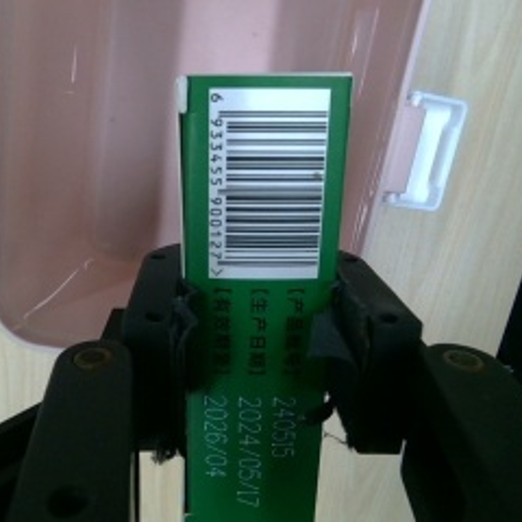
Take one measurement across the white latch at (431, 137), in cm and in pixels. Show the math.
Actual span ~ 4.5 cm
Edge pixels: (415, 208), (441, 95)
Apparent span = sqrt((441 - 415)**2 + (208 - 95)**2) = 116 px
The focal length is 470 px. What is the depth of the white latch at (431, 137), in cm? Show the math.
Depth = focal length * actual span / apparent span = 470 * 4.5 / 116 = 18.2 cm
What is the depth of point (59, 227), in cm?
27.8
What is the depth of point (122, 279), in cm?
30.4
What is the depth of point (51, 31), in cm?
24.3
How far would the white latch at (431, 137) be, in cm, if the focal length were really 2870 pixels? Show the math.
Depth = focal length * actual span / apparent span = 2870 * 4.5 / 116 = 111.3 cm
